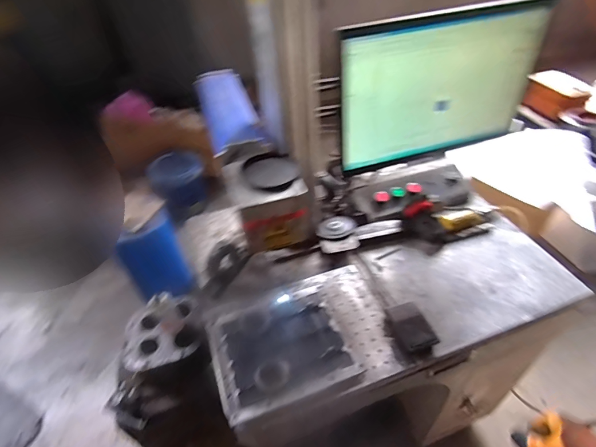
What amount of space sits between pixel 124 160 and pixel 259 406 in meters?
1.921

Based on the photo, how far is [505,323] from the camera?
0.707 m

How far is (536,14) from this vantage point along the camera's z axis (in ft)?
2.156

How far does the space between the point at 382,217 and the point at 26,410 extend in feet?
3.543

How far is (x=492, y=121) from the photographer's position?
0.850m

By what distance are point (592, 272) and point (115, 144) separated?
8.704ft

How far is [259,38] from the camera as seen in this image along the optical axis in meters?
0.650

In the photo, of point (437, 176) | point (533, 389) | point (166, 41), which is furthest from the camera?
point (166, 41)

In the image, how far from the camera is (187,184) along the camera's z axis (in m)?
2.112

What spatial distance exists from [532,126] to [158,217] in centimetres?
196.9

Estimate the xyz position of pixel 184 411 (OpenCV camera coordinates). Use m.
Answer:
(-0.398, 0.660, 1.266)

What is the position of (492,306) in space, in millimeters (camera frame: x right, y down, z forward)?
(414, 177, 743)

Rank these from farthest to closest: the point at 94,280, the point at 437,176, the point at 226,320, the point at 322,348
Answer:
the point at 94,280 → the point at 437,176 → the point at 226,320 → the point at 322,348

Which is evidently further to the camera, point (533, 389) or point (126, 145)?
point (126, 145)

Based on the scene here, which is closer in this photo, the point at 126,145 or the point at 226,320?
the point at 226,320

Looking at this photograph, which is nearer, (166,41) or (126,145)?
(126,145)

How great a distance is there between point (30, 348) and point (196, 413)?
2.932ft

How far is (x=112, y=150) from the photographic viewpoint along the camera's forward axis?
6.950ft

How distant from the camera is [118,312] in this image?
2.037 metres

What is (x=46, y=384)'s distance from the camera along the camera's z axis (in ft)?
4.800

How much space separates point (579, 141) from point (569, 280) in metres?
1.265

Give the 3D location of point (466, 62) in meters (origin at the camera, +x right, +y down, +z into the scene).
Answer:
(0.349, -0.331, 0.734)

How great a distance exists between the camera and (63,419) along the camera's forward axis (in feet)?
4.491
